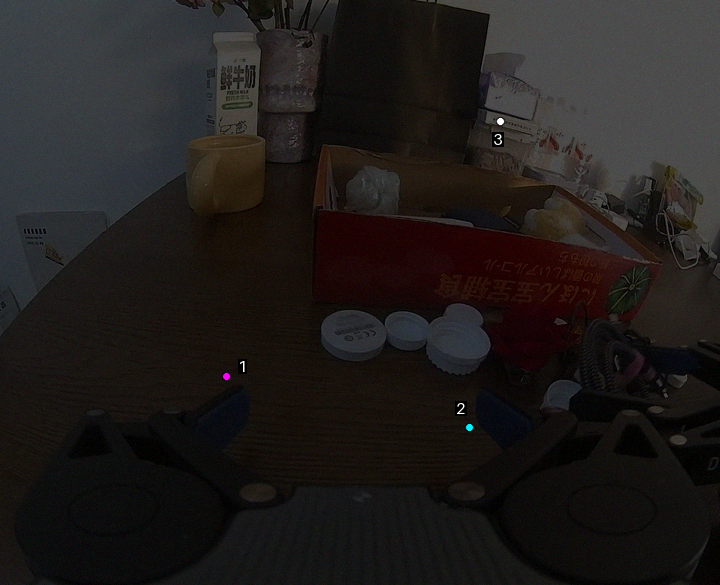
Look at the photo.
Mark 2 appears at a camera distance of 18 centimeters.
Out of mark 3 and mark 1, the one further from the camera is mark 3.
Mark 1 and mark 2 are 14 centimeters apart.
